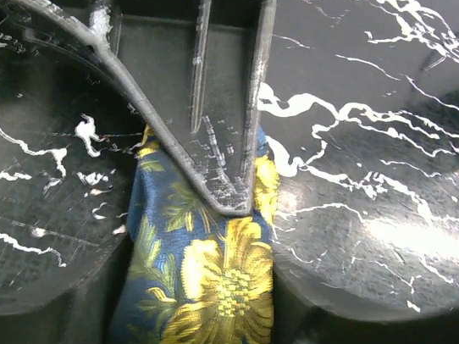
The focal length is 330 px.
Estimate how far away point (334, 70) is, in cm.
23.0
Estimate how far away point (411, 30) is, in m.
0.269
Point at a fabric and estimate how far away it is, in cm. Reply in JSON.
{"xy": [193, 317], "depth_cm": 9.9}
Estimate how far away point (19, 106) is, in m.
0.164
